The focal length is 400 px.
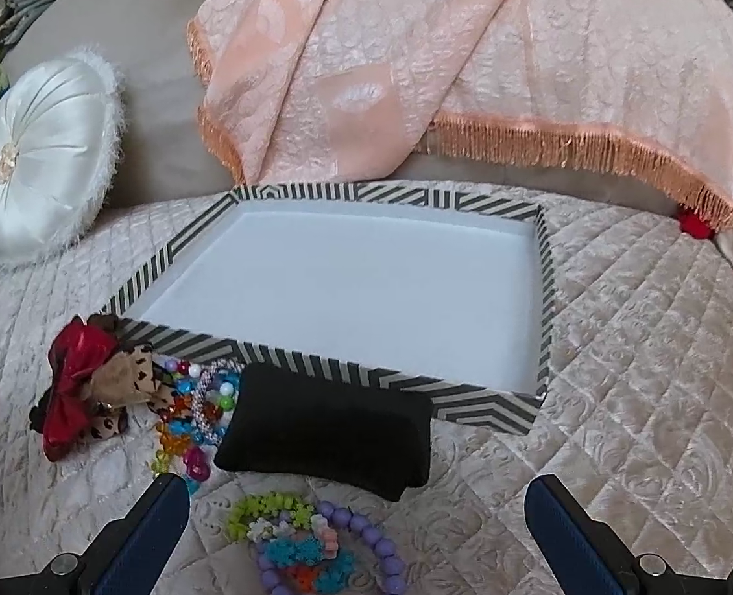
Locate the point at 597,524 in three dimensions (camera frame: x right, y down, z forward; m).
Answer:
(0.056, 0.050, 0.071)

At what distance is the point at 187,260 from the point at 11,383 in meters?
0.230

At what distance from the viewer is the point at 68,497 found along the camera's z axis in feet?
0.595

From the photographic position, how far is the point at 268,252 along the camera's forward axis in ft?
1.231

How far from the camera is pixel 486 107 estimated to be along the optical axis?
407 mm

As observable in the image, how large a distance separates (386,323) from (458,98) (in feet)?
0.977

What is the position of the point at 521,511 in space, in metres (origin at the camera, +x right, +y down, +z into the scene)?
(0.079, 0.103, 0.167)

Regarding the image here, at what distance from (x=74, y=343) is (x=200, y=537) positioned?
16.1cm

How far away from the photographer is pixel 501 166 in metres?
0.460

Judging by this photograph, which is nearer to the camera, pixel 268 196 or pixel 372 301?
pixel 372 301

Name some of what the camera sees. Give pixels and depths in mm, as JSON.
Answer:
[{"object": "peach fringed blanket", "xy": [477, 35], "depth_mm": 368}, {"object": "black velvet cushion", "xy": [328, 440], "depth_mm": 176}, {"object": "striped black-and-white tray", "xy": [545, 294], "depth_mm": 256}]

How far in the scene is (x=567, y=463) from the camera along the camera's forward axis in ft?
0.606

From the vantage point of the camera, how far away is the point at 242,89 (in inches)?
17.81

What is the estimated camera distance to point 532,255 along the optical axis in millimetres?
333

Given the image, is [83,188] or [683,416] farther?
[83,188]

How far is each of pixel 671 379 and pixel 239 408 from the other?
284 millimetres

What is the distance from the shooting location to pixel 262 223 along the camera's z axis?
1.404ft

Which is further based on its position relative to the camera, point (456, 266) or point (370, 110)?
point (370, 110)
